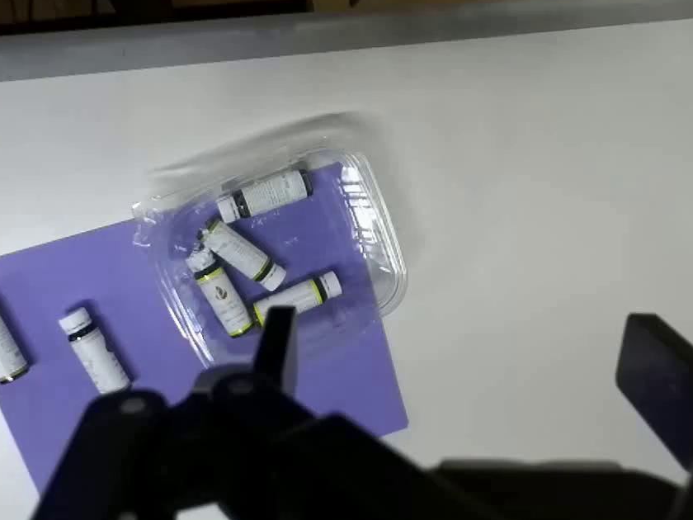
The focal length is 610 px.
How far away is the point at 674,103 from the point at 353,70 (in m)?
0.325

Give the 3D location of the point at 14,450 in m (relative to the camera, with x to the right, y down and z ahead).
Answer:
(-0.277, 0.159, 0.506)

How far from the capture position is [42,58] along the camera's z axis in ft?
1.533

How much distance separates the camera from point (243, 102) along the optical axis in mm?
505

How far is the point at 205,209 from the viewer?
1.654ft

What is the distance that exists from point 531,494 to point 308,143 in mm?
456

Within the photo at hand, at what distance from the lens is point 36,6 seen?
121.4cm

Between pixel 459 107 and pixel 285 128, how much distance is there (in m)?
0.159

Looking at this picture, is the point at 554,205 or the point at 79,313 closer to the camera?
the point at 79,313

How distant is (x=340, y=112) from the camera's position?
20.63 inches

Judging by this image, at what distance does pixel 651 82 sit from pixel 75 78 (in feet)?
1.705

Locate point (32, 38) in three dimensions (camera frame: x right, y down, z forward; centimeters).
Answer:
(-24.1, -17.0, 46.7)

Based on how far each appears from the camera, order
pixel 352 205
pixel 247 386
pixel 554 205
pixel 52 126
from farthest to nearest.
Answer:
pixel 554 205 > pixel 352 205 > pixel 52 126 > pixel 247 386

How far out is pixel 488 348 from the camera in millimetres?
591

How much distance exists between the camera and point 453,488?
0.080 m

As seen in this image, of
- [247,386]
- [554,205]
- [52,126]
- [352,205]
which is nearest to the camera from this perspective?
[247,386]

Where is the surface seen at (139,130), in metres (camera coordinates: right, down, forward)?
(-0.167, -0.105, 0.490)

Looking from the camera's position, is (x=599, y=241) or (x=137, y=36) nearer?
(x=137, y=36)

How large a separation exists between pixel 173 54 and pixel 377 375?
331 mm

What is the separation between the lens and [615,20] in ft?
1.863

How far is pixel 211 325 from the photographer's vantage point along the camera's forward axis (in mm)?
523

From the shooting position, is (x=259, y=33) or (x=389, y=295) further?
(x=389, y=295)

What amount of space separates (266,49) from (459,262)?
0.257m
